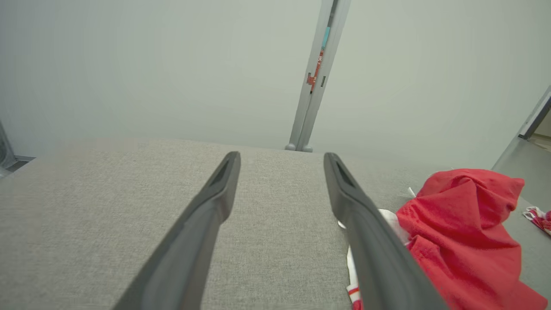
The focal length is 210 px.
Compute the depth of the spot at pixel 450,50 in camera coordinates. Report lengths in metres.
0.682 metres

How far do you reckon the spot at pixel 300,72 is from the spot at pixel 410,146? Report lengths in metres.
0.567 metres

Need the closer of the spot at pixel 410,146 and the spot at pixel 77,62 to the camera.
the spot at pixel 77,62

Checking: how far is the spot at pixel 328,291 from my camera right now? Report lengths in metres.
0.206 metres

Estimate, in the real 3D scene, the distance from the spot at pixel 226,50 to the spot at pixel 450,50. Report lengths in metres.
0.737 metres

